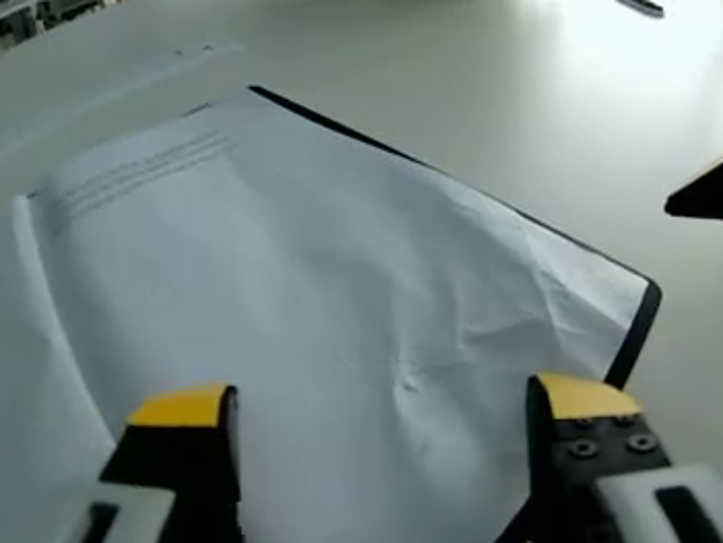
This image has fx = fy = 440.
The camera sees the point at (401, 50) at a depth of 36.9 cm.
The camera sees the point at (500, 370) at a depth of 13.8 cm.
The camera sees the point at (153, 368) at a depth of 14.5 cm.
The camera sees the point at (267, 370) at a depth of 14.6 cm.
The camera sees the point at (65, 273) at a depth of 17.5 cm.
